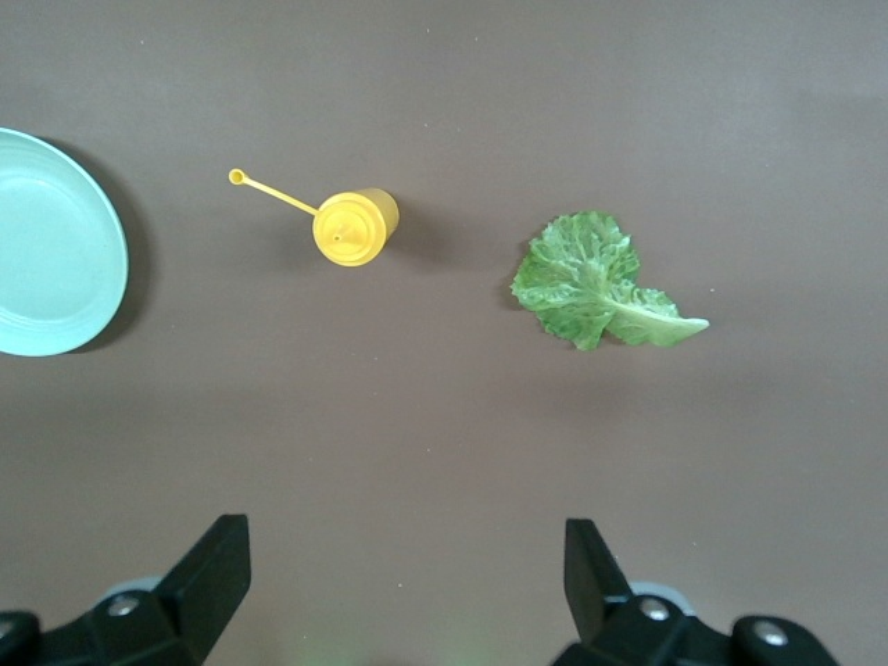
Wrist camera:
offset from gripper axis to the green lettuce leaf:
13cm to the right / 8cm up
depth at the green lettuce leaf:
48cm
